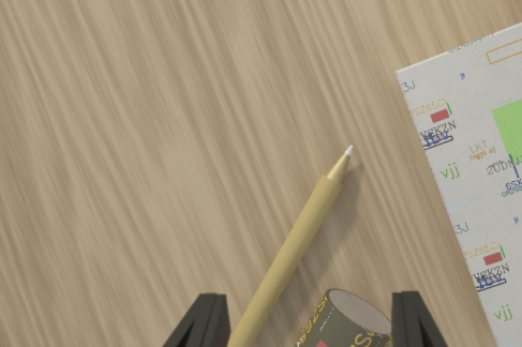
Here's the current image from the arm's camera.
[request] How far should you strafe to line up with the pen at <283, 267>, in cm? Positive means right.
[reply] -1.8
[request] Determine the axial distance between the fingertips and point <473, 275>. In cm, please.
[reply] 5.7
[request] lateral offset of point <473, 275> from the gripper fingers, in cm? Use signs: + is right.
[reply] 5.2
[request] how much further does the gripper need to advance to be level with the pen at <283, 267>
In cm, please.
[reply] 9.5
